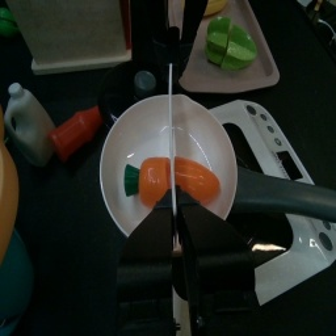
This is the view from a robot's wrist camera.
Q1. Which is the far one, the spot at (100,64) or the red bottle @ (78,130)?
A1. the spot at (100,64)

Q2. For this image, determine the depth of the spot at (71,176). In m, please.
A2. around 0.214m

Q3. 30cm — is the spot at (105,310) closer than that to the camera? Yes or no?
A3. yes

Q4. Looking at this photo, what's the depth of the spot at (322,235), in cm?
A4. around 18.1cm

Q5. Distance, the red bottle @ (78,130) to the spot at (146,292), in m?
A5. around 0.178m

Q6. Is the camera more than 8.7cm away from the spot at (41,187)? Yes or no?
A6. yes

